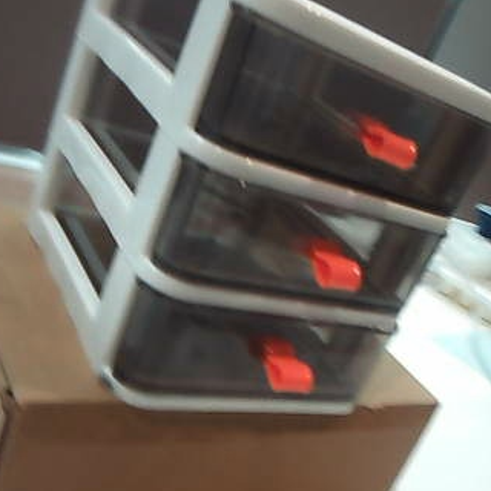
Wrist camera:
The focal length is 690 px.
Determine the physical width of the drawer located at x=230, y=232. 41 millimetres
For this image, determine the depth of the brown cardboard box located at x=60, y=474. 283 millimetres
